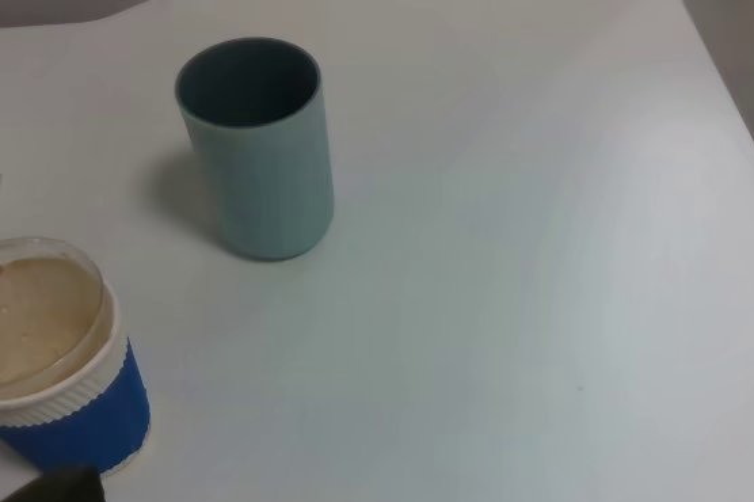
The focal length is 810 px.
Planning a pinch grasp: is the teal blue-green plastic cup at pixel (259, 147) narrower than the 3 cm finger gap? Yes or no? No.
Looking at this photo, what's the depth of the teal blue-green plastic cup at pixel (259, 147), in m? Roughly 0.378 m.
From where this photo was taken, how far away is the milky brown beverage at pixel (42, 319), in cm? Roughly 32.7 cm.
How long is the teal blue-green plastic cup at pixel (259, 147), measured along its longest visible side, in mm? Roughly 113 mm.
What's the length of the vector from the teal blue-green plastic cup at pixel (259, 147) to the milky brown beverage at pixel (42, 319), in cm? Roughly 12.1 cm.
